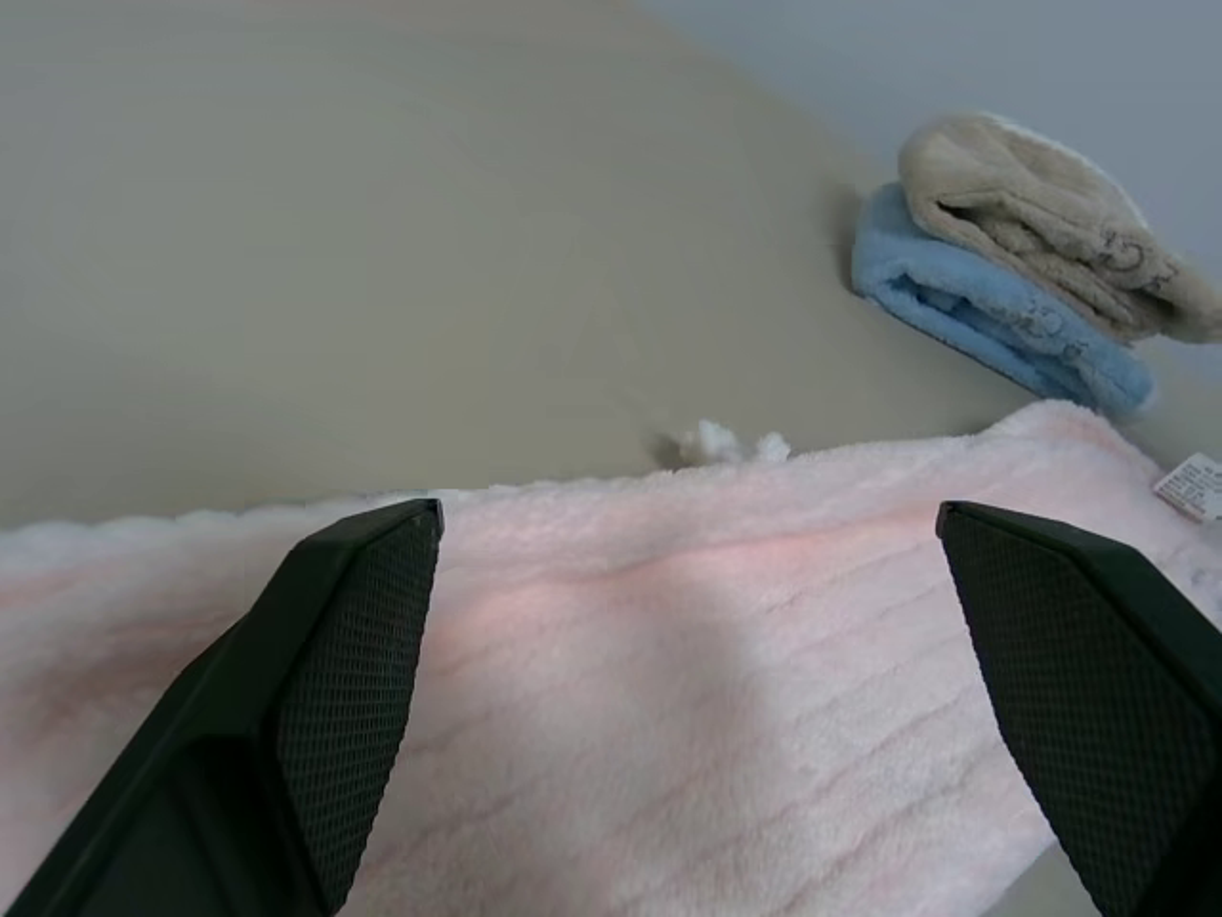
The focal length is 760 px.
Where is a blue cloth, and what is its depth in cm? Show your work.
Position in the image: (936, 285)
Edges: (859, 225), (1125, 414)
Span in the image = √((1125 − 859)² + (414 − 225)²) = 326 px
True span ≈ 15.7 cm
Distance from the camera = focal length × true span ÷ span in the image = 760 × 15.7 ÷ 326 = 36.6 cm
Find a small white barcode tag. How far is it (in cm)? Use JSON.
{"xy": [1190, 488], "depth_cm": 32.5}
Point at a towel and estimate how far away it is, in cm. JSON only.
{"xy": [995, 190], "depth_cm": 33.6}
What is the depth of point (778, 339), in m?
0.299
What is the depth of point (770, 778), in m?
0.142
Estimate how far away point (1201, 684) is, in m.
0.061
